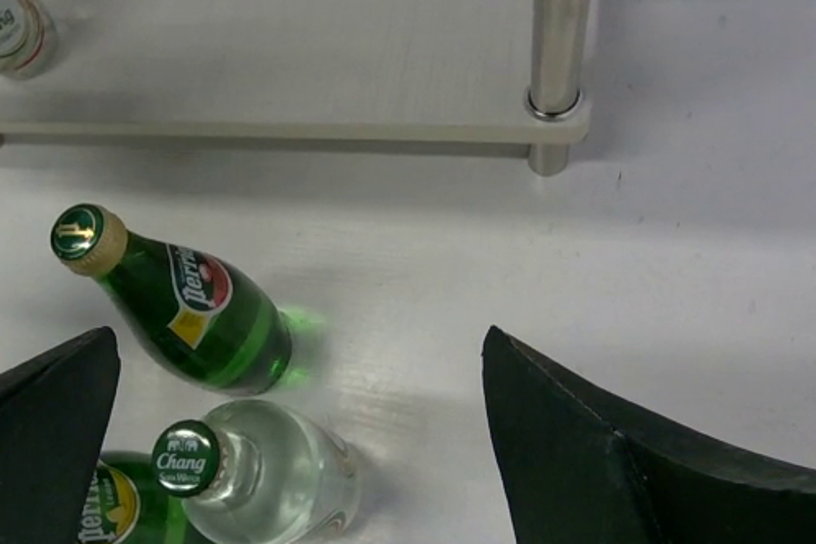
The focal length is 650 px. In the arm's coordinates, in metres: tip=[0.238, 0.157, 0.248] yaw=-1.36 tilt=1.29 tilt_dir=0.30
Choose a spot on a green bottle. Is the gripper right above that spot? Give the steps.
Green bottle: pixel (199, 315)
Where the gripper would land: (441, 461)
Gap right in the image ≈ -0.095 m
Gap up in the image ≈ 0.057 m
Image right, in the arm's axes = (cos(yaw), sin(yaw)) = (cos(-1.36), sin(-1.36)) = (0.209, -0.978)
Image up, in the arm's axes = (-sin(yaw), cos(yaw)) = (0.978, 0.209)
Move = gap right × image right + gap up × image up = -0.095 × (0.209, -0.978) + 0.057 × (0.978, 0.209) = (0.036, 0.105) m
Goal = tip + move = (0.238, 0.157) + (0.036, 0.105) = (0.274, 0.262) m
Distance to move = √(0.036² + 0.105²) = 0.111 m
Lined up (within 0.02 m)? 0.111 ≥ 0.02, so no
